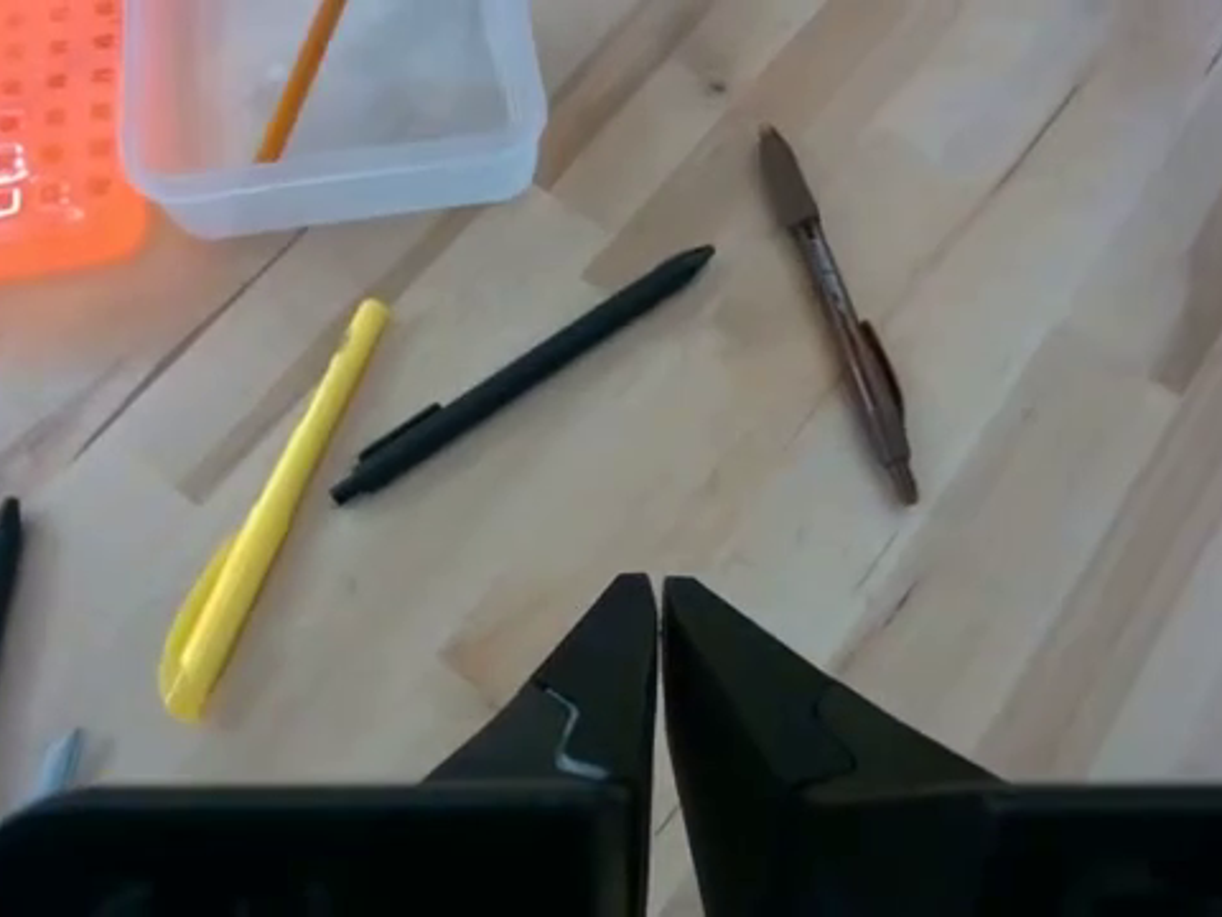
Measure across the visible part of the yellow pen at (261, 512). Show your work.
Actual size ~ 13.0 cm
Opposite edges: (168, 710), (357, 309)
Apparent size = sqrt((357 - 168)**2 + (710 - 309)**2) = 443 px
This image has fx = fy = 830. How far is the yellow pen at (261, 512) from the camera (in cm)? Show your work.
Distance = focal length * actual size / apparent size = 830 * 13.0 / 443 = 24.4 cm
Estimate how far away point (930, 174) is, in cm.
28.8
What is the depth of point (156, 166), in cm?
26.5
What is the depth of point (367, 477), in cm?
24.8
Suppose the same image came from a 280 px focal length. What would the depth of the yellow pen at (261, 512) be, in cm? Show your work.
Distance = focal length * actual size / apparent size = 280 * 13.0 / 443 = 8.2 cm
